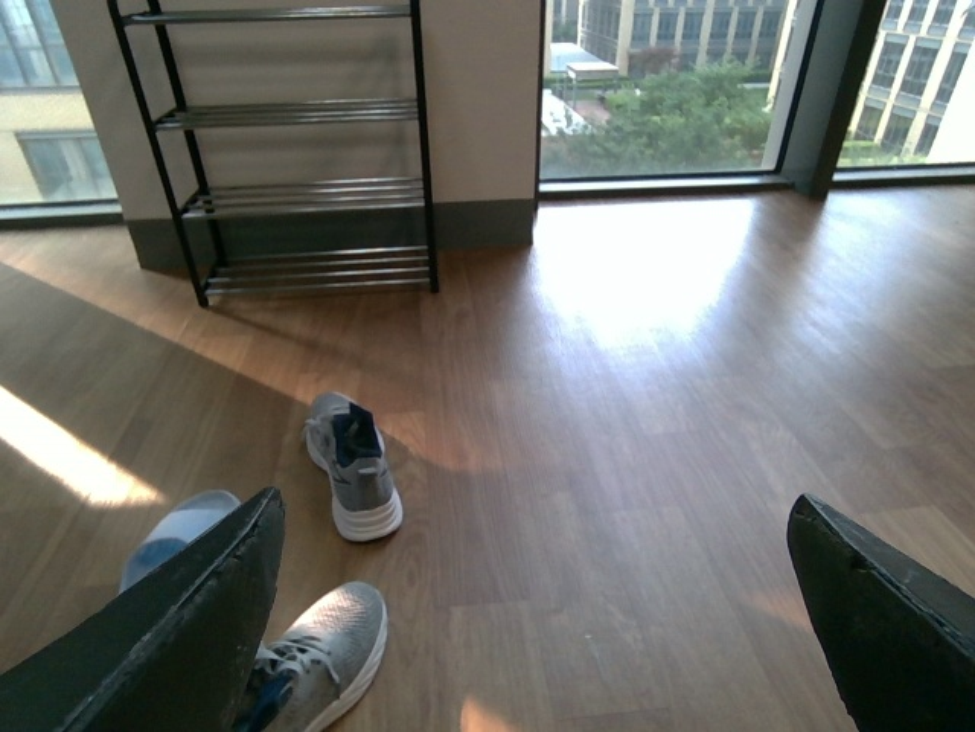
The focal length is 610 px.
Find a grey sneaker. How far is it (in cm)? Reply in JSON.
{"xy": [343, 441], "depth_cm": 70.4}
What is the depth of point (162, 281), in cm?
137.9
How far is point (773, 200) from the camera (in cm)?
185.9
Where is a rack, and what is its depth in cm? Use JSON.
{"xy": [393, 266], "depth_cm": 144.3}
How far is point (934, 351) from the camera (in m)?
1.128
